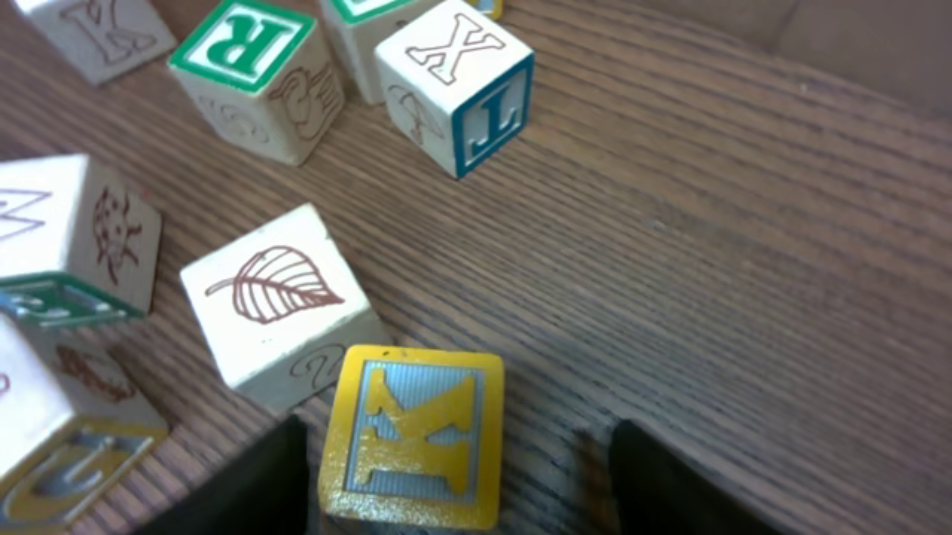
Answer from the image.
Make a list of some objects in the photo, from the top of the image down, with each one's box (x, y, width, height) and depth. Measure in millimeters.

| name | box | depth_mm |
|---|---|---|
| white alphabet block | [170, 0, 174, 165] | 119 |
| white alphabet block | [376, 0, 158, 178] | 115 |
| white alphabet block | [15, 0, 161, 85] | 149 |
| white alphabet block | [0, 155, 161, 172] | 103 |
| white alphabet block | [181, 204, 210, 208] | 91 |
| white alphabet block | [0, 314, 167, 220] | 87 |
| yellow alphabet block | [318, 346, 186, 183] | 80 |
| yellow alphabet block | [0, 418, 165, 117] | 95 |

